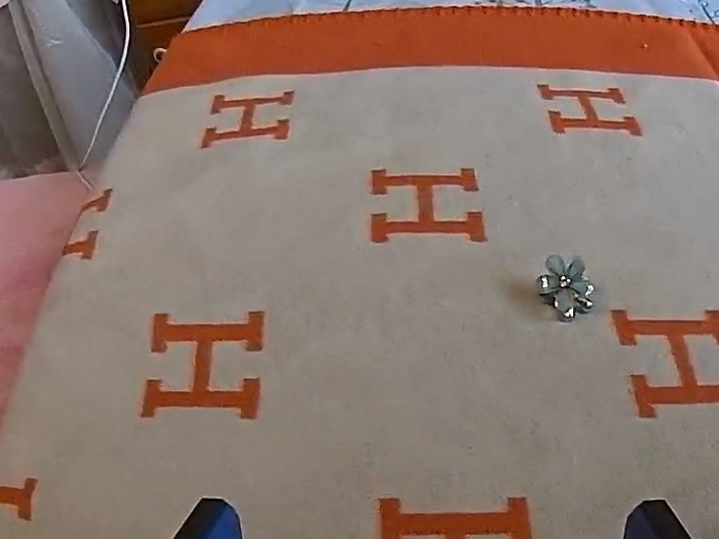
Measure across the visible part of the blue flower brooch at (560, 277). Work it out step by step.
Physical size ≈ 2.4 cm
Edge pixels: (550, 256), (579, 314)
Apparent size = √((579 − 550)² + (314 − 256)²) = 65 px
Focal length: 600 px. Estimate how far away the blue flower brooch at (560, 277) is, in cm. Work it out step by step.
Distance from the camera = focal length × physical size ÷ apparent size = 600 × 2.4 ÷ 65 = 22.2 cm
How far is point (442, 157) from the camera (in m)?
0.263
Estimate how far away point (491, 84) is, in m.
0.293
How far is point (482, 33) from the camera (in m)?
0.323
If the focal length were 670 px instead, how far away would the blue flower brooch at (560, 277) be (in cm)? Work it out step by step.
Distance from the camera = focal length × physical size ÷ apparent size = 670 × 2.4 ÷ 65 = 24.7 cm
